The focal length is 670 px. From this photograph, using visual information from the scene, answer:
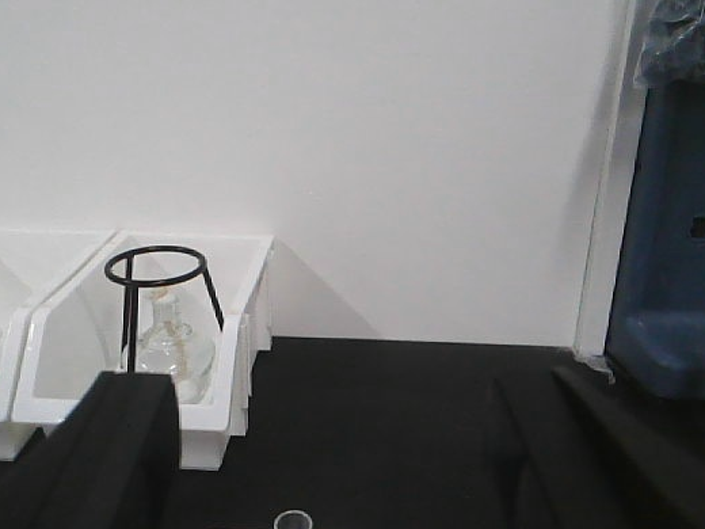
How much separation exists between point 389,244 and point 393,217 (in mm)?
29

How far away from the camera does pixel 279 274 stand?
0.687 meters

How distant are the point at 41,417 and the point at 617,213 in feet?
1.709

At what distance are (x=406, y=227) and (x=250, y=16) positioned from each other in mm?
246

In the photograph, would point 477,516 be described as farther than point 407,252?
No

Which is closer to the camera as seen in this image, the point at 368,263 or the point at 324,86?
the point at 324,86

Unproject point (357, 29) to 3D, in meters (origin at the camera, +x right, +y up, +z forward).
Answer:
(0.004, 0.212, 0.596)

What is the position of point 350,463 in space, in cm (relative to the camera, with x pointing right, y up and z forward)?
(-0.2, -15.4, 52.7)

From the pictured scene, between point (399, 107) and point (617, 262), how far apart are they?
0.258 meters

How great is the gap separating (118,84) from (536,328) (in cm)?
47.8

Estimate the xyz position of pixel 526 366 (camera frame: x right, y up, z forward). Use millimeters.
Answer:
(172, -101, 678)

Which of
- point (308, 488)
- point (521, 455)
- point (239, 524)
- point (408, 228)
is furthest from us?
point (408, 228)

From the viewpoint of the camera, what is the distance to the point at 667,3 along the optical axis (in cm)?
51.3

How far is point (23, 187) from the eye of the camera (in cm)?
65.7

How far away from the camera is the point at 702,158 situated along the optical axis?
60.2cm

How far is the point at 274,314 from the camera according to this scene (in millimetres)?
703

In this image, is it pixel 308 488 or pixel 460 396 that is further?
pixel 460 396

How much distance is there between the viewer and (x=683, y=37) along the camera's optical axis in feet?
1.652

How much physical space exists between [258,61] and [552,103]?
273mm

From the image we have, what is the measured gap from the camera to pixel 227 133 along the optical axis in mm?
633

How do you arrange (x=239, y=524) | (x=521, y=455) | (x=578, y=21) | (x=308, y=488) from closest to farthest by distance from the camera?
1. (x=521, y=455)
2. (x=239, y=524)
3. (x=308, y=488)
4. (x=578, y=21)

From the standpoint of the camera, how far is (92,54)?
0.607 meters

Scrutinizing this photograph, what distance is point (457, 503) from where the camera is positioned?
490 millimetres
